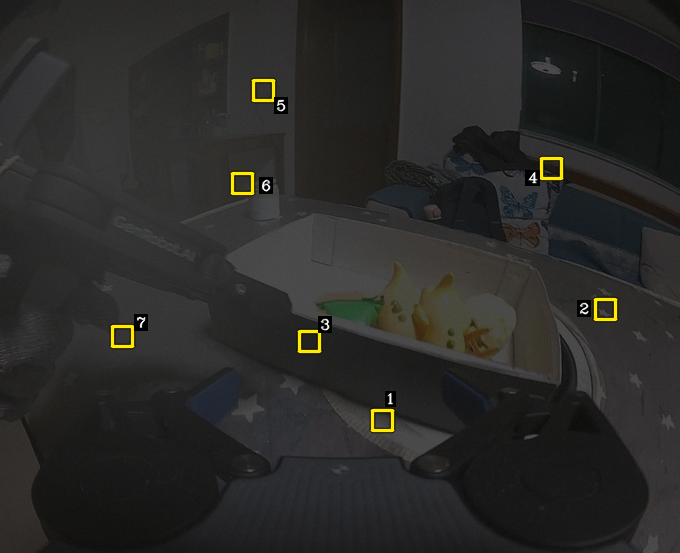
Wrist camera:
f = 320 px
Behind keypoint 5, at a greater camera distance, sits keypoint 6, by 54.8 centimeters.
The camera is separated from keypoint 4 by 162.1 centimeters.
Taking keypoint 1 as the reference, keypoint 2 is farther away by 12.8 centimeters.
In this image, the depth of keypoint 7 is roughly 28.5 centimeters.
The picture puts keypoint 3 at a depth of 22.3 centimeters.
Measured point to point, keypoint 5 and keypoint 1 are 280.4 centimeters apart.
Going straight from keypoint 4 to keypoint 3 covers 217.6 centimeters.
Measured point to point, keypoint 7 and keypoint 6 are 281.5 centimeters apart.
